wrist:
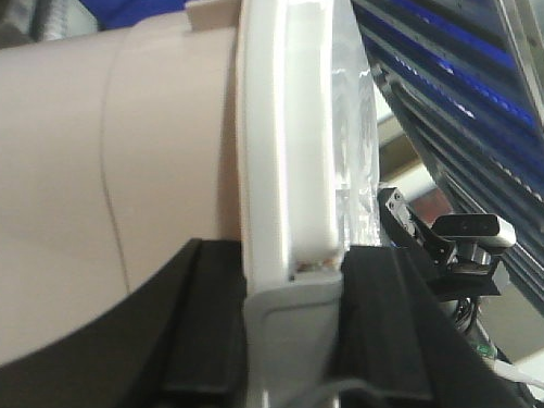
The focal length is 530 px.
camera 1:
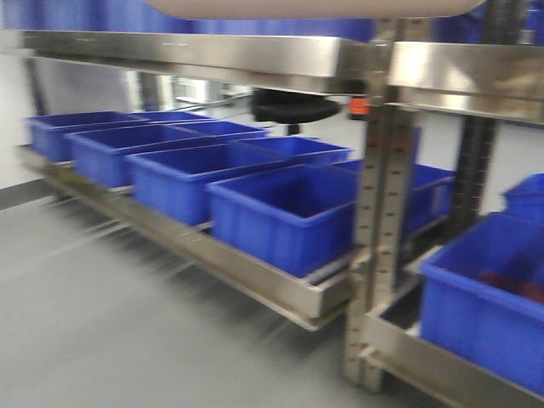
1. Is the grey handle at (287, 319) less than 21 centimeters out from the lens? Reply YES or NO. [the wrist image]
YES.
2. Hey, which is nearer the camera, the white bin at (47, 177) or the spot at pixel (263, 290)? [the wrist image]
The spot at pixel (263, 290).
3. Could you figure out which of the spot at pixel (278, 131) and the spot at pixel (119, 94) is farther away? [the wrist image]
The spot at pixel (119, 94).
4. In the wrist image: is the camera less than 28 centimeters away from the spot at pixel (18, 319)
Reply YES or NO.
YES.
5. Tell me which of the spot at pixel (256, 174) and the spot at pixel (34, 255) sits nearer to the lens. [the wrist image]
The spot at pixel (256, 174).
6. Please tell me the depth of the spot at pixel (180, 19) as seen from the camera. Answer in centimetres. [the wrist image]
13.5 centimeters.
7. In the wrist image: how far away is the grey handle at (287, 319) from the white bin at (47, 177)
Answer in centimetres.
7.3 centimeters.
